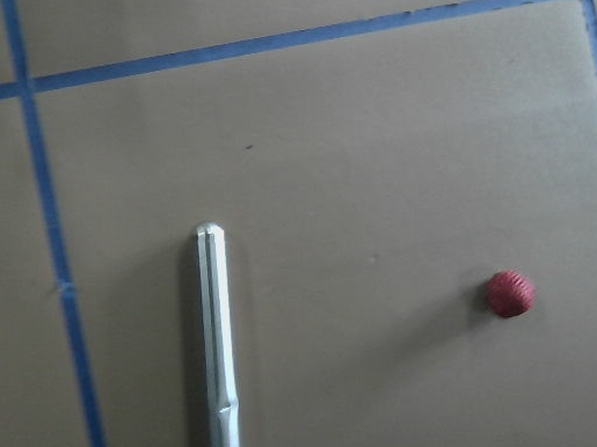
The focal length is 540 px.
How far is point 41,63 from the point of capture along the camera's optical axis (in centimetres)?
35.3

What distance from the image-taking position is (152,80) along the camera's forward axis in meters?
0.362

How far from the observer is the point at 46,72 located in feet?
1.157

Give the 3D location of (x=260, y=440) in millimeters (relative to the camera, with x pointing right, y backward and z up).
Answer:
(-26, -358, -147)

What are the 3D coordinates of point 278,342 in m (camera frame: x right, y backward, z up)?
(-0.013, -0.364, -0.081)

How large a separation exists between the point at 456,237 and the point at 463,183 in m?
0.039

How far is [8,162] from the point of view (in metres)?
0.346

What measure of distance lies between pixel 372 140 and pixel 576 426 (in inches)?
9.92

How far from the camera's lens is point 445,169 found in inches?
15.17

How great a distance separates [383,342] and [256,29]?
0.232m

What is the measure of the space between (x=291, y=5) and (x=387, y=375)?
265mm

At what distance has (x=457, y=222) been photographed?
38.4 centimetres

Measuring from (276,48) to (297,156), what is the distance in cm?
7.6

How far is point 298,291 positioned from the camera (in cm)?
36.7

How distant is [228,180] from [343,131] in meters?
0.086

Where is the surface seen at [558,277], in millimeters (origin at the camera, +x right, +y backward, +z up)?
(186, -392, -39)

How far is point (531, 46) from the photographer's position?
39.9 centimetres

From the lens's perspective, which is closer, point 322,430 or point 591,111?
point 322,430

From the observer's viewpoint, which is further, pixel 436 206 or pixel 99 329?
pixel 436 206

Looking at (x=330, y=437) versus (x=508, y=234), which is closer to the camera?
(x=330, y=437)

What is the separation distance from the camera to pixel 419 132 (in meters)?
0.384
